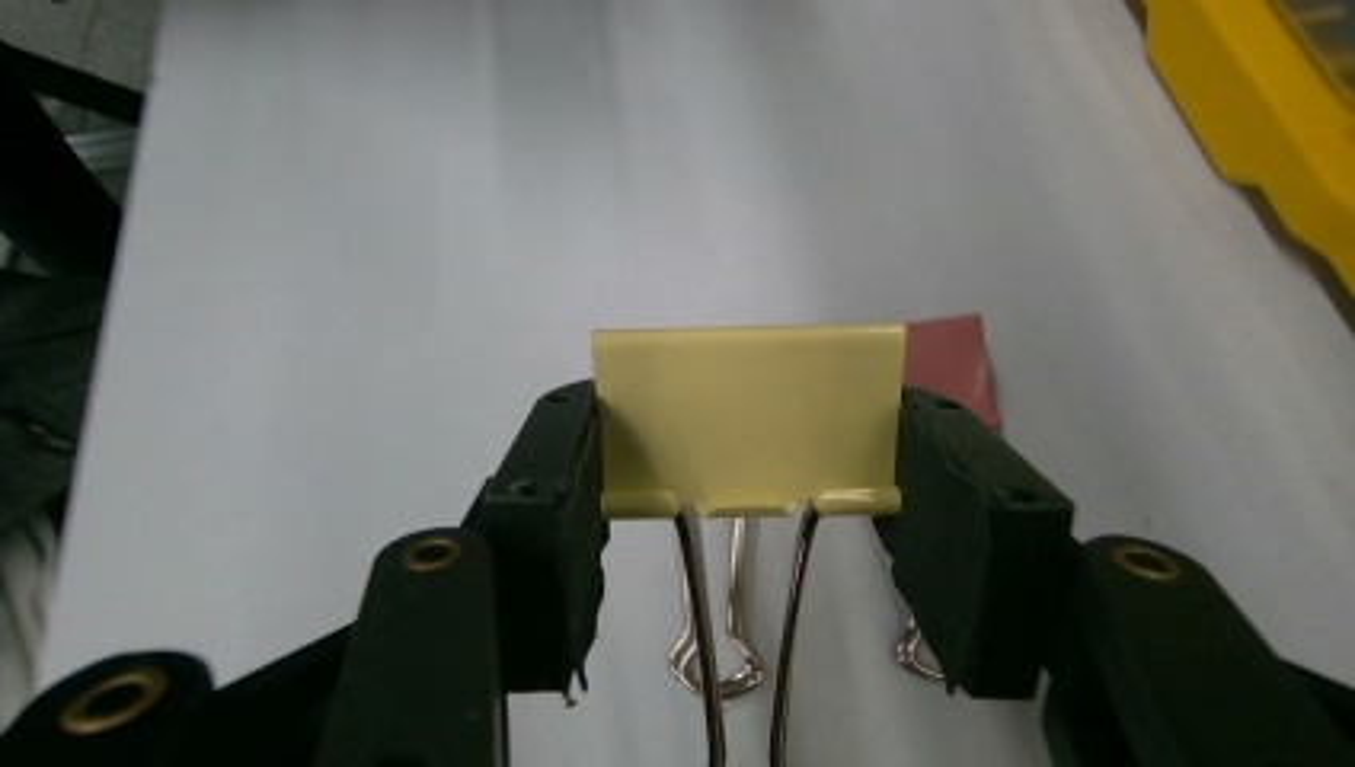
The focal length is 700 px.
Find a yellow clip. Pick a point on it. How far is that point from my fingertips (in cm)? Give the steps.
Where the fingertips would meet: pixel (732, 423), depth ≈ 11.2 cm
Yellow clip: pixel (749, 410), depth ≈ 7.8 cm
Ahead = object depth - fingertip depth = 7.8 - 11.2 = -3.4 cm
Right of the fingertips ≈ -0.1 cm
Down from the fingertips ≈ -0.3 cm
Total distance = √(ahead² + right² + down²) = √((-3.4)² + (-0.1)² + (-0.3)²) = 3.4 cm
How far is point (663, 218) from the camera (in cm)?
19.8
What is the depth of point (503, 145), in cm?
21.3
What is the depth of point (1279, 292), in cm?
17.2
